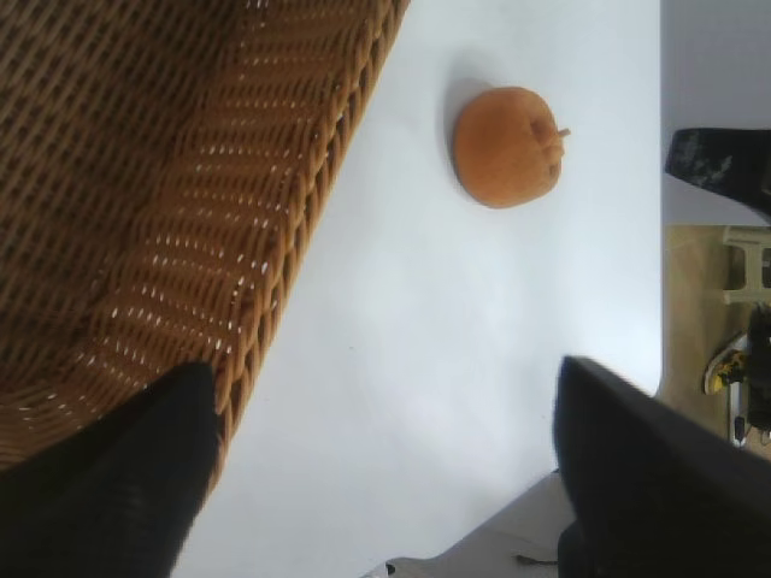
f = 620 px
Prompt: Can the hand, opened 100 mm, get around the orange? Yes or no?
Response: Yes.

Prompt: Report the depth value at the orange. No need to be exact.
Response: 401 mm.

